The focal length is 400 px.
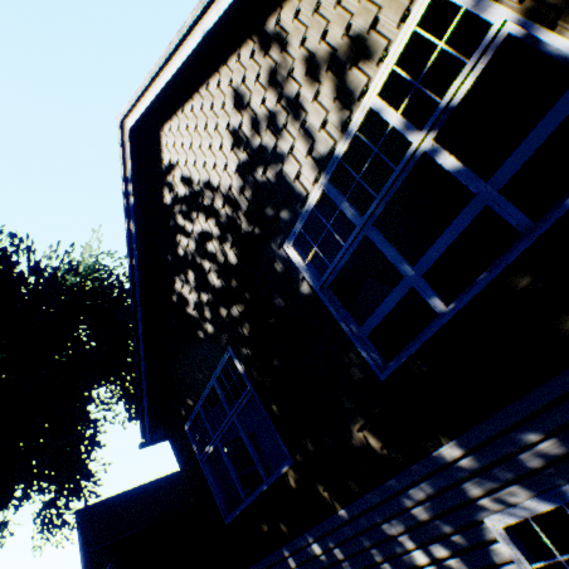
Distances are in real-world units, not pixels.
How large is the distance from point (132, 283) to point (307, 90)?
5483 millimetres

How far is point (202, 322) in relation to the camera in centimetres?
711

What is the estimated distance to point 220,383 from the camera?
10.0m

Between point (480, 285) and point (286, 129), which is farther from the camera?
point (286, 129)

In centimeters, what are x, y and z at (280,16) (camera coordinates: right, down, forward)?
(-8, -307, 492)

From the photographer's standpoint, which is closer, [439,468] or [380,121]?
[439,468]

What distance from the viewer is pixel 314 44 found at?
4.56m

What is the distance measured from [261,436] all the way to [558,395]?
791cm

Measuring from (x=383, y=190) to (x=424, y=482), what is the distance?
286cm

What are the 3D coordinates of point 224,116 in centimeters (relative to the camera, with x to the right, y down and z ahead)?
(-89, -241, 597)

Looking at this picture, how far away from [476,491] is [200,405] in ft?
16.9

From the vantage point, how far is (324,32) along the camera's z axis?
444cm

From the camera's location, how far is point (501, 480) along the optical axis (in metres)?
3.36

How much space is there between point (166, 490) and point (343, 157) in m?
18.9

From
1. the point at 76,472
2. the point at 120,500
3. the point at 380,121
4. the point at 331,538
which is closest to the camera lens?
the point at 331,538

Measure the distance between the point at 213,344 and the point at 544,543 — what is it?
12.5m

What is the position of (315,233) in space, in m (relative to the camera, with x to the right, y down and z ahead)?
(0.82, -1.40, 11.63)

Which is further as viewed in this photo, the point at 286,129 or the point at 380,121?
the point at 380,121

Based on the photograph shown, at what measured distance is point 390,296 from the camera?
33.4 ft

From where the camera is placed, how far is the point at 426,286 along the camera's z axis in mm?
3802

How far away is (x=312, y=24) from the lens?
4551 mm

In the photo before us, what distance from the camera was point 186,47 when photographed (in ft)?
19.1

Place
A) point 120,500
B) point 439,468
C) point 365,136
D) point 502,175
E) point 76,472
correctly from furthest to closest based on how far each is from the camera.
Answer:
point 76,472, point 120,500, point 365,136, point 502,175, point 439,468
